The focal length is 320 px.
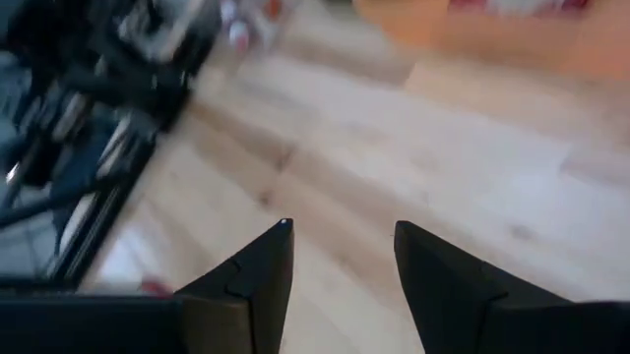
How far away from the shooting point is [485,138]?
26.1 cm

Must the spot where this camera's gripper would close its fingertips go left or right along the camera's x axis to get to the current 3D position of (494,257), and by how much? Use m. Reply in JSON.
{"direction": "right", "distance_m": 0.121}

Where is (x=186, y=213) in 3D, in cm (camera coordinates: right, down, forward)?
(-18.0, 4.9, 44.7)

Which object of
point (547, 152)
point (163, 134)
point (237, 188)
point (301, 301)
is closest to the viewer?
point (547, 152)

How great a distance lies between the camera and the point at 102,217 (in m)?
0.548

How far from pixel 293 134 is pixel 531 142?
23.6 centimetres

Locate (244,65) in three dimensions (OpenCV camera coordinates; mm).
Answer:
(-105, -169, 478)

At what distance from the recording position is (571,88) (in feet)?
0.781

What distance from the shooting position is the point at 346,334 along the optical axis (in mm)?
275

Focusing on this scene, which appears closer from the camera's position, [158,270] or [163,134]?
[158,270]

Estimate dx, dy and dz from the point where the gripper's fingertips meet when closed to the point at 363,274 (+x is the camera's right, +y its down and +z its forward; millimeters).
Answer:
(32, 67, 173)

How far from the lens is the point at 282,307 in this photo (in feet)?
0.294

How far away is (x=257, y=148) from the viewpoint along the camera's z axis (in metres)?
0.408

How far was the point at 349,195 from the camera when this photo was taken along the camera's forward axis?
0.314 m

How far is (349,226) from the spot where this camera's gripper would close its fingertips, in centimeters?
19.8

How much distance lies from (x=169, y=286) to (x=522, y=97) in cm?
44.6

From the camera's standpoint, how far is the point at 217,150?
45.3 cm

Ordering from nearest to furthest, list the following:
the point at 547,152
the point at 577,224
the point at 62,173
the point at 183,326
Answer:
the point at 183,326, the point at 577,224, the point at 547,152, the point at 62,173

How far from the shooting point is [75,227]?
0.597 m

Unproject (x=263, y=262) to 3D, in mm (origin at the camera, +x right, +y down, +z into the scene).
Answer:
(-12, 19, 74)

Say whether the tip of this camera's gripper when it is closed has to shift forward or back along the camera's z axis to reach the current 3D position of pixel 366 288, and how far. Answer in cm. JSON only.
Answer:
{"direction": "forward", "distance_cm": 16.8}

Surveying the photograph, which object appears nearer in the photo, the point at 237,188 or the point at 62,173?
the point at 237,188

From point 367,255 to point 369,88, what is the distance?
17.4cm

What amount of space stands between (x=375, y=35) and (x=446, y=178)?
0.187 meters

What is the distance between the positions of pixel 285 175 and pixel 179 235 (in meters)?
0.190

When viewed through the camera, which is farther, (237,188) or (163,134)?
(163,134)

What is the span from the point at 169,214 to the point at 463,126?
40.5 cm
